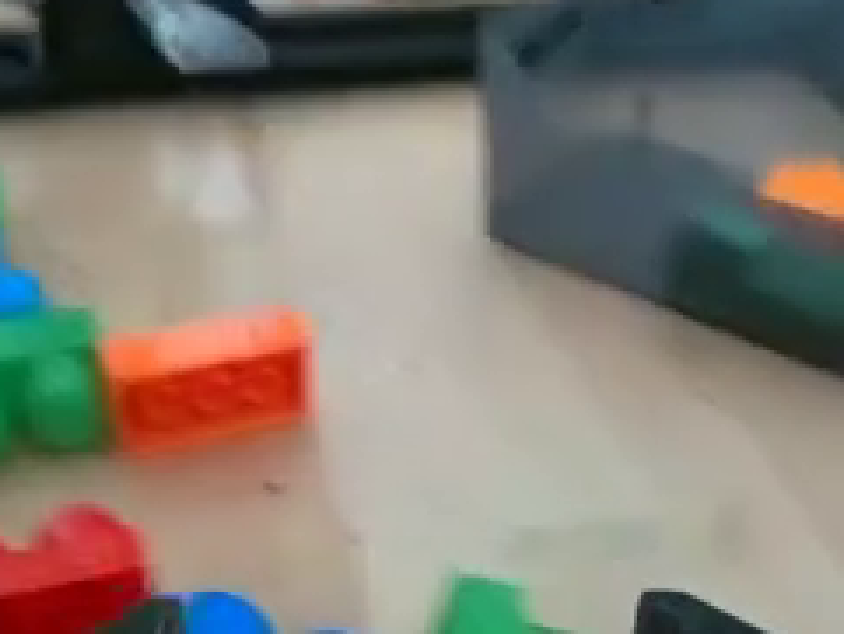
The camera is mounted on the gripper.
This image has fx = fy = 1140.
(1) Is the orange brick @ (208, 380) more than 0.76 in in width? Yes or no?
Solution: yes
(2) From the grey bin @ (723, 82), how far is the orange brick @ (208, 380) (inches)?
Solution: 13.1 in
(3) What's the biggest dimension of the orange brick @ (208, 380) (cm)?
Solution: Looks like 6.5 cm.
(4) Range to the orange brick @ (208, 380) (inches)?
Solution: It's 14.0 in away.
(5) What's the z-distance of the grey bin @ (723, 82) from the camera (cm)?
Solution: Maybe 53.9 cm.
